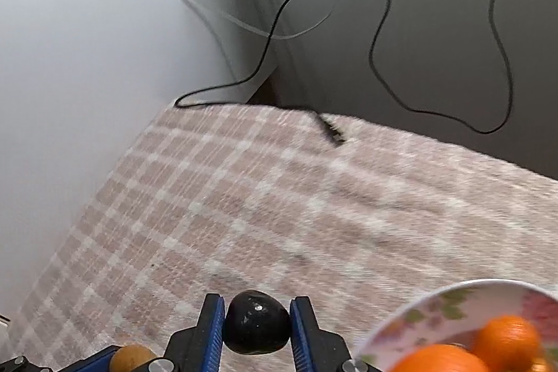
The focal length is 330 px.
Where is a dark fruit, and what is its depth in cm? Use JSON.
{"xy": [255, 330], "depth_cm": 11.0}
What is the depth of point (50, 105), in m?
0.293
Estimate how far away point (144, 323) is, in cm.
23.5
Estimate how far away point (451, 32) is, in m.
0.336
